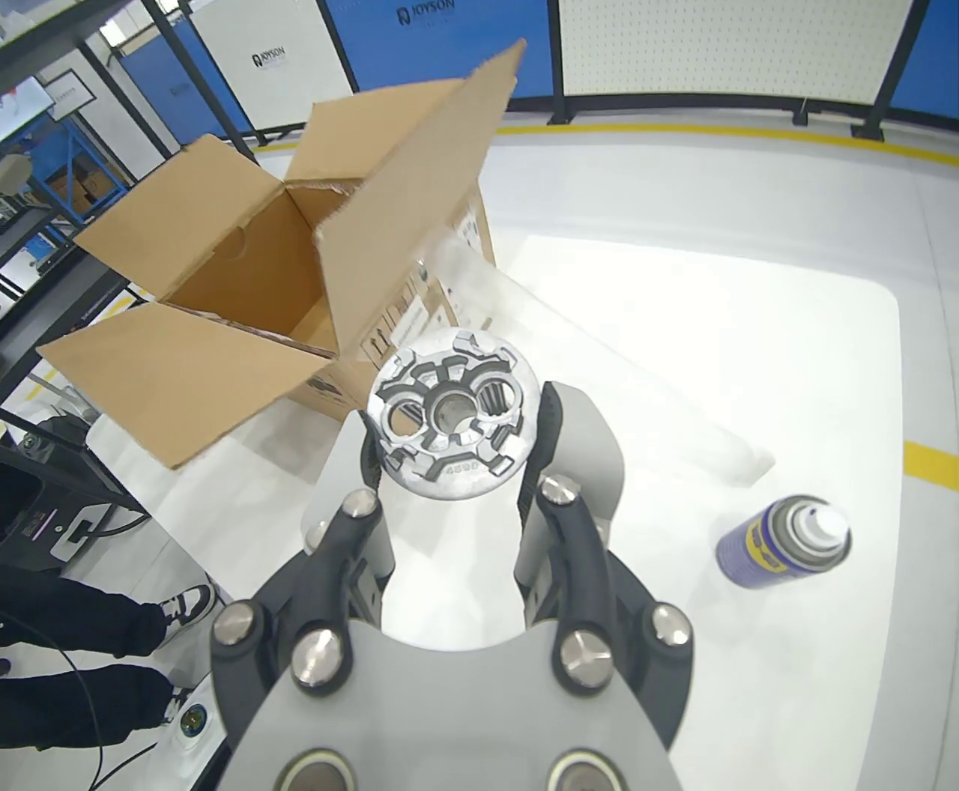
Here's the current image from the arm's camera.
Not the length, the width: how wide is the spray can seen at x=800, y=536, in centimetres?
4.3 cm
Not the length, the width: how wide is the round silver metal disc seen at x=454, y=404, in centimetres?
4.9 cm
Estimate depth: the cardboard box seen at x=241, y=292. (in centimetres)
47.1 cm
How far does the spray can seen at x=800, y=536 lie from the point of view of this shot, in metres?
0.190 m
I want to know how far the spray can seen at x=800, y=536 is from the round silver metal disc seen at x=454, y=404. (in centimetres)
21.6 cm
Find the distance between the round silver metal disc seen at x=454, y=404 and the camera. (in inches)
4.2 in
